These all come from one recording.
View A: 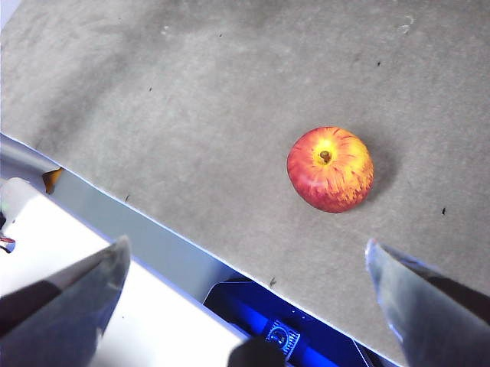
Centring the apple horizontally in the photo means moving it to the left.
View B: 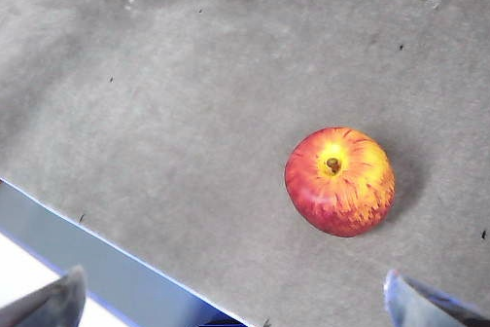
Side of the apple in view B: right.
